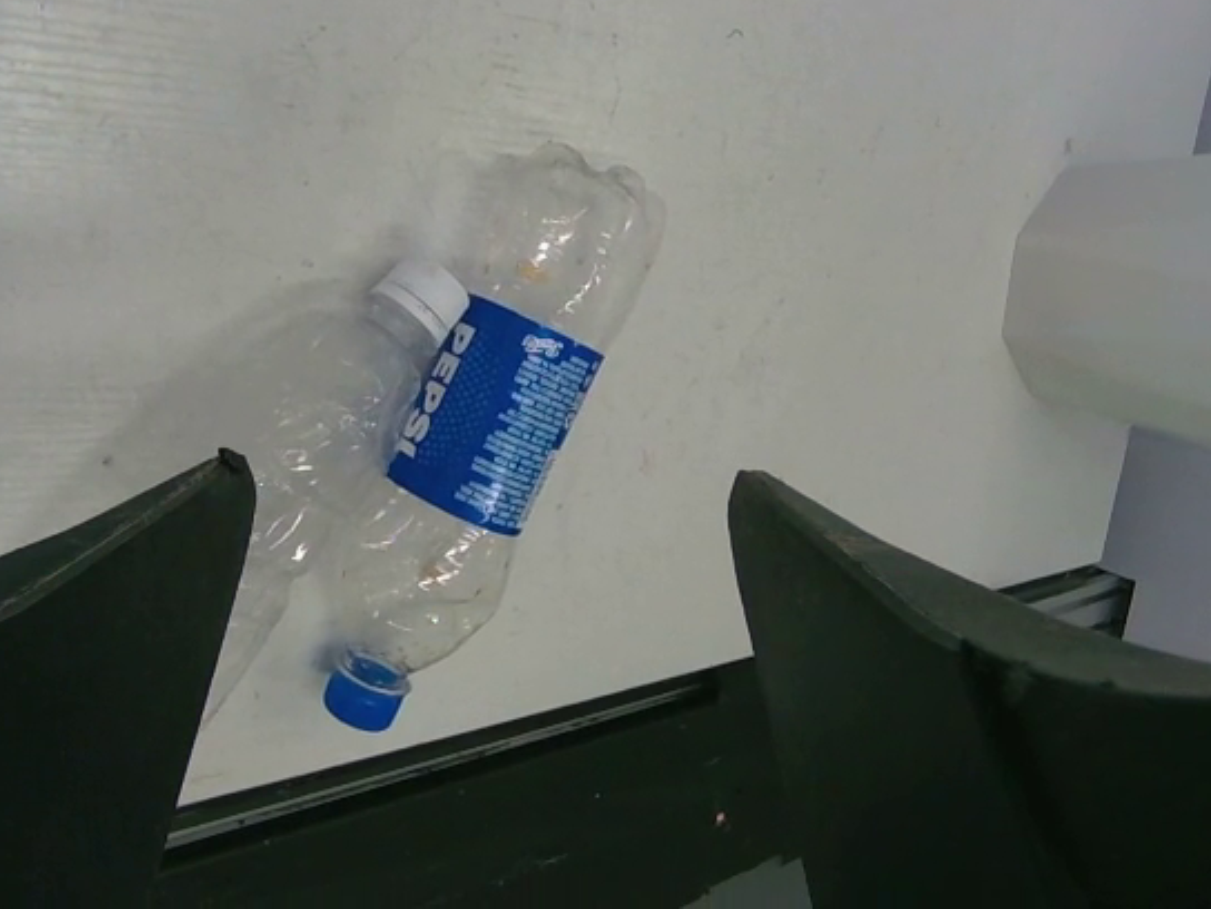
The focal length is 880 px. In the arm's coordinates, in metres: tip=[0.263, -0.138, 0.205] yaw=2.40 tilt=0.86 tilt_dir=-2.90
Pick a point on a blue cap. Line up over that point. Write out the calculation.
Blue cap: at (366, 691)
Going straight down, the gripper lands at: (212, 339)
Gap right in the picture ~ 0.042 m
Gap up in the picture ~ -0.134 m
Picture right, in the arm's axes = (cos(yaw), sin(yaw)) = (cos(2.40), sin(2.40)) = (-0.737, 0.675)
Picture up, in the arm's axes = (-sin(yaw), cos(yaw)) = (-0.675, -0.737)
Move = gap right * picture right + gap up * picture up = 0.042 * (-0.737, 0.675) + (-0.134) * (-0.675, -0.737) = (0.059, 0.127) m
Goal = tip + move = (0.263, -0.138) + (0.059, 0.127) = (0.322, -0.011) m
Distance to move = sqrt(0.059**2 + 0.127**2) = 0.140 m
Lined up already (within 0.02 m)? 0.140 >= 0.02, so no
